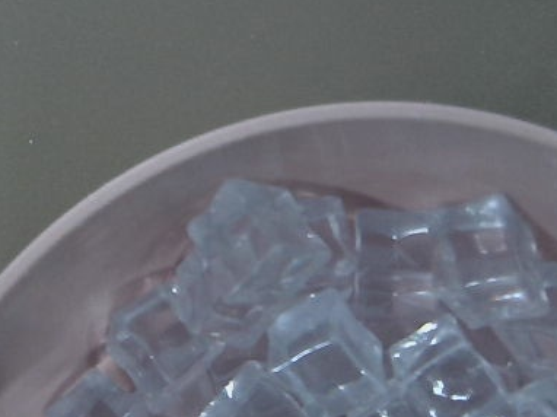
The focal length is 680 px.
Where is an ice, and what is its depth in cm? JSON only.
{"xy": [324, 355], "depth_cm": 17.1}
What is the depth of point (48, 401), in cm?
17.9
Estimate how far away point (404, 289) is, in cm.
17.4
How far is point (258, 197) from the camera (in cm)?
17.4
